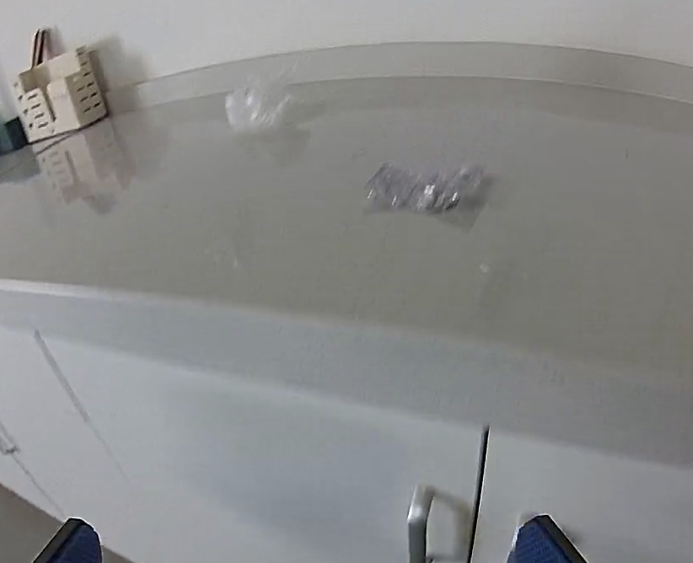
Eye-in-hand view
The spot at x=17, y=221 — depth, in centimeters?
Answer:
53.0 cm.
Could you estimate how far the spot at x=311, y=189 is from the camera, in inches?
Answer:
16.7 in.
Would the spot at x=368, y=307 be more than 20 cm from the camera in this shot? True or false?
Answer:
True.
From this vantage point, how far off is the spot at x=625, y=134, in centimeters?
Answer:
47.9 cm.
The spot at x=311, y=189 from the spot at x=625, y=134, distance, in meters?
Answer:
0.338 m.
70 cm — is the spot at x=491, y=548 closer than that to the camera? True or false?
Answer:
True.
